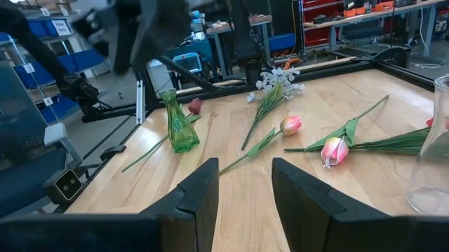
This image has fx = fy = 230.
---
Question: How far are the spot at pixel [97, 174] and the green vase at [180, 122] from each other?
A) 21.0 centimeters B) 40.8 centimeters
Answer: A

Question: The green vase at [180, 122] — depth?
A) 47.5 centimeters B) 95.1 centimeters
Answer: A

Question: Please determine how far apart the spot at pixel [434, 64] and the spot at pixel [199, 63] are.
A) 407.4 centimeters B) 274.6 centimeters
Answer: B

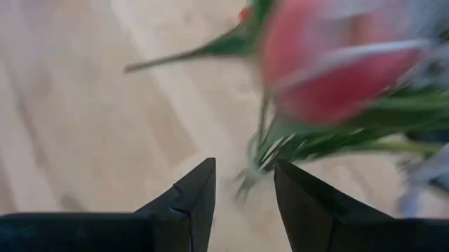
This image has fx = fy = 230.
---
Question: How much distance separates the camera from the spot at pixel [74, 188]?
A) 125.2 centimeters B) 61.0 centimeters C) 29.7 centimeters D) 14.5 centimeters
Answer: C

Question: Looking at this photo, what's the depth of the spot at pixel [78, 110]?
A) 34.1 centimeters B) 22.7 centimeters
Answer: A

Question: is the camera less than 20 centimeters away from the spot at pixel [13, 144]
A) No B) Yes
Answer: A

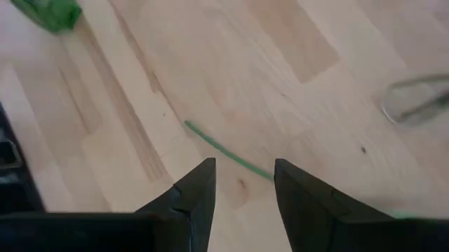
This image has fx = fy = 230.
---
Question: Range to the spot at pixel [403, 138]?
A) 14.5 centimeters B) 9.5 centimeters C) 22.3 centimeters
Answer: C

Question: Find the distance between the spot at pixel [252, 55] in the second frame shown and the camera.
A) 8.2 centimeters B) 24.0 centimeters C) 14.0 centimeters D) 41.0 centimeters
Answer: D

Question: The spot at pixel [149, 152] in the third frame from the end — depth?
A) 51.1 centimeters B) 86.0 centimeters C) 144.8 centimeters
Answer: A

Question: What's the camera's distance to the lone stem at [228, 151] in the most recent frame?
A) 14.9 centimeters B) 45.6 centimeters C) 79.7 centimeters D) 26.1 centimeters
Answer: D

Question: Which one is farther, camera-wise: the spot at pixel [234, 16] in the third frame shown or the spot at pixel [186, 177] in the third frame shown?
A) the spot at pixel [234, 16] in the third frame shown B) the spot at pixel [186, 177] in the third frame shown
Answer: A

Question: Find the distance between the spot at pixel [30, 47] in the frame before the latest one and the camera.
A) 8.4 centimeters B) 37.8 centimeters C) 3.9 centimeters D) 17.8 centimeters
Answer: B

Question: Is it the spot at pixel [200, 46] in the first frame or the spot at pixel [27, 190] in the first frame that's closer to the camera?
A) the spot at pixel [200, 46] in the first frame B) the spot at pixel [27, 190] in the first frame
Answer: B

